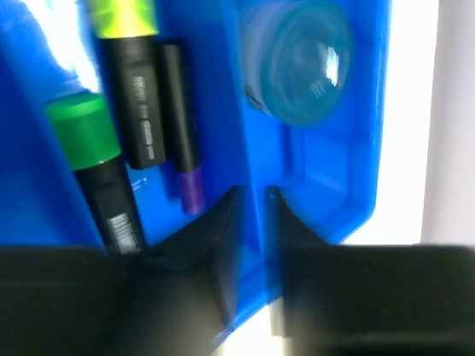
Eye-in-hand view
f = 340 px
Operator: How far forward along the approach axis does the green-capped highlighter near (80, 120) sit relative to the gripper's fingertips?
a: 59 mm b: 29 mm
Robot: b
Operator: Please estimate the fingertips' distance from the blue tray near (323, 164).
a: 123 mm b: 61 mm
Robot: a
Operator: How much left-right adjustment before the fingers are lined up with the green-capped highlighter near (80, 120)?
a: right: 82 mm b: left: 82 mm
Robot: b
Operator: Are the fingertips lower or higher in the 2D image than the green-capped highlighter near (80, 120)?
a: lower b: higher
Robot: a
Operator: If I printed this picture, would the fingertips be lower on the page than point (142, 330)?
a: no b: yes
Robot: a
